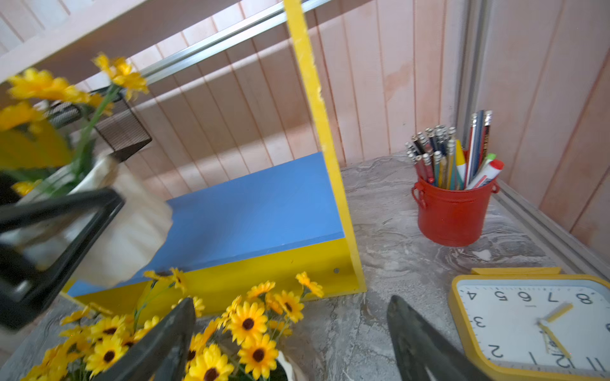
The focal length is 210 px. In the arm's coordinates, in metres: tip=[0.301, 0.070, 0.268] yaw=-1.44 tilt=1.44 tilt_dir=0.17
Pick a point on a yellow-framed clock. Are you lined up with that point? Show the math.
Yellow-framed clock: pixel (528, 323)
Going straight down, the gripper lands: below the image
Error right in the image: about 0.191 m
Error up in the image: about 0.069 m
Image right, in the arm's axes = (cos(yaw), sin(yaw)) = (cos(-1.44), sin(-1.44)) = (0.130, -0.991)
Image up, in the arm's axes = (-sin(yaw), cos(yaw)) = (0.991, 0.130)
Move = error right * image right + error up * image up = 0.191 * (0.130, -0.991) + 0.069 * (0.991, 0.130) = (0.093, -0.180) m
Goal = tip + move = (0.301, 0.070) + (0.093, -0.180) = (0.394, -0.110) m
Distance to move = sqrt(0.093^2 + (-0.180)^2) = 0.203 m
Lined up (within 0.02 m)? 0.203 >= 0.02, so no
